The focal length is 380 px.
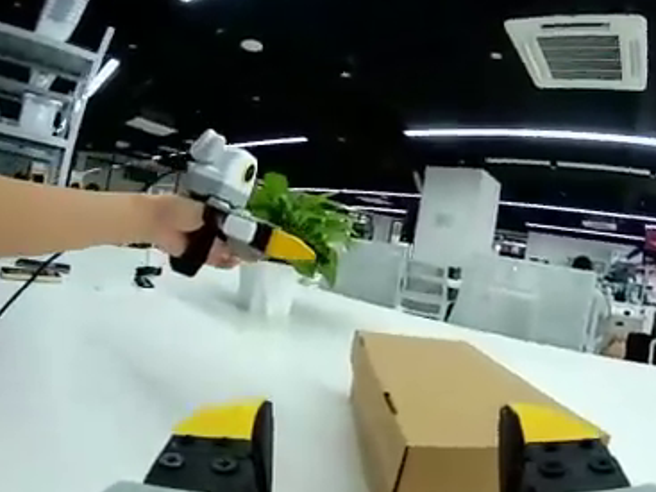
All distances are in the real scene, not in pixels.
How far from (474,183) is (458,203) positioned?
1.330 feet

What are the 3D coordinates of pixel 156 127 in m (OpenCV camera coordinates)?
(-2.838, -1.879, 5.481)

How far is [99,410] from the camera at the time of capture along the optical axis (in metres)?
0.297

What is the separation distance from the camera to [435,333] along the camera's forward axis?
3.169 feet

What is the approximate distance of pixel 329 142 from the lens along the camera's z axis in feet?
17.627

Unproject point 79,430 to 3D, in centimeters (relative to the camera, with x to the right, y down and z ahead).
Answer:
(-22.7, 16.2, 25.2)

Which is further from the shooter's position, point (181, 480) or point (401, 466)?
point (401, 466)

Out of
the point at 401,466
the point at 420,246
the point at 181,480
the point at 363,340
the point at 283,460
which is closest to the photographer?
the point at 181,480

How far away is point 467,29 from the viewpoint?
2.368 meters

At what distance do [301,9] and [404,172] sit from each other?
315.1cm

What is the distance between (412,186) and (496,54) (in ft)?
8.921

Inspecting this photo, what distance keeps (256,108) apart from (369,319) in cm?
443.2

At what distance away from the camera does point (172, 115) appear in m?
5.281

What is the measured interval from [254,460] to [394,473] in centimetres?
15.0

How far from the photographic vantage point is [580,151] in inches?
155.15

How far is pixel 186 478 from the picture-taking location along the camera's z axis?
0.226 feet

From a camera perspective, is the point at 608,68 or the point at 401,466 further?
the point at 608,68

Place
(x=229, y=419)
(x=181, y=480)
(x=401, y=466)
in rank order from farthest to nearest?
(x=401, y=466), (x=229, y=419), (x=181, y=480)

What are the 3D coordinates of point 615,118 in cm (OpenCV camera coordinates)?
(278.7, -125.8, 274.8)

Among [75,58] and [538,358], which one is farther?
[75,58]

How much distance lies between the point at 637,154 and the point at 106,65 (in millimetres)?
6875

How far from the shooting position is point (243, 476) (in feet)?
0.237

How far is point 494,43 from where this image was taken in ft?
7.963
